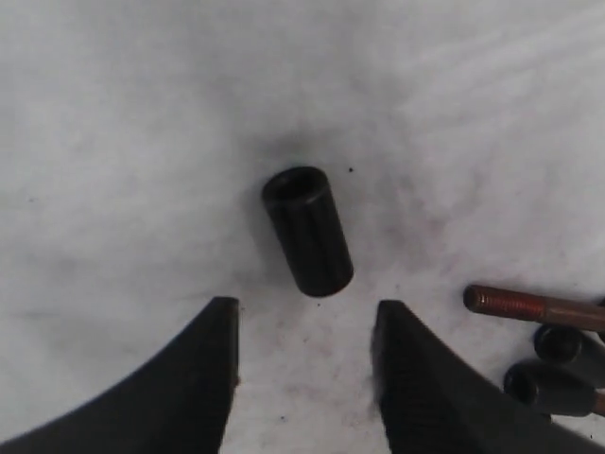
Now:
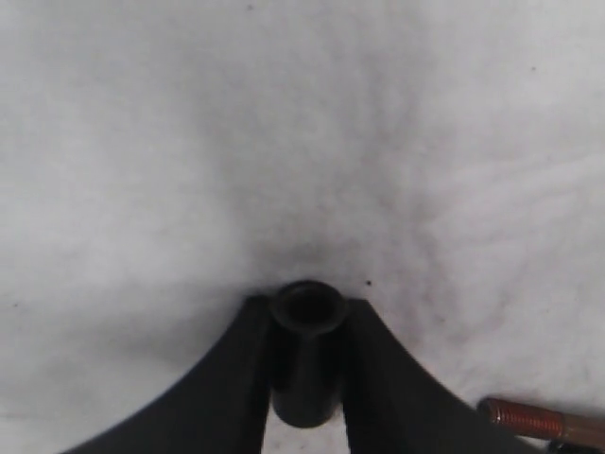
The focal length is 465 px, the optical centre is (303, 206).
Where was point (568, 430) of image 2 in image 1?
[550, 310]
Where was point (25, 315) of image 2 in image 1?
[43, 210]
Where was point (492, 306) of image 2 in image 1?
[467, 190]
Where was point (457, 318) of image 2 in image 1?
[436, 202]
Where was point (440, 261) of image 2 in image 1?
[415, 144]
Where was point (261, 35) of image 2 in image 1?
out of view
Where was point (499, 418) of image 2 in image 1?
[483, 301]
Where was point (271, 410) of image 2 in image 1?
[274, 303]
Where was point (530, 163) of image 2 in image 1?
[489, 39]
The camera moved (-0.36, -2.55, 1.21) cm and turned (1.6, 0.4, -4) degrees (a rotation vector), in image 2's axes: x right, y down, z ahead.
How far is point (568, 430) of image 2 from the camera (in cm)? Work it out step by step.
In image 1: (550, 310)
Lens distortion: small
Without the rotation = (550, 310) rotated by (-1.6, -0.4, 4) degrees = (539, 340)
Shift in y = 340 - 430 = -90 px
Pixels from centre = 340 - 206 = 134 px
Depth = (focal length * move down - pixels from centre * move ahead) / shift = (465 * (-2.55) - 134 * 1.21) / (-90) = (-1185.75 - 162.14) / (-90) = -1347.89 / (-90) = 15.0 cm
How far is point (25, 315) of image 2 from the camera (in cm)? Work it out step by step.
In image 1: (43, 210)
Lens distortion: small
Without the rotation = (43, 210) rotated by (-1.6, -0.4, 4) degrees = (39, 205)
Shift in y = 205 - 315 = -110 px
Pixels from centre = 205 - 206 = -1 px
Depth = (focal length * move down - pixels from centre * move ahead) / shift = (465 * (-2.55) - (-1) * 1.21) / (-110) = (-1185.75 - (-1.21)) / (-110) = -1184.54 / (-110) = 10.8 cm
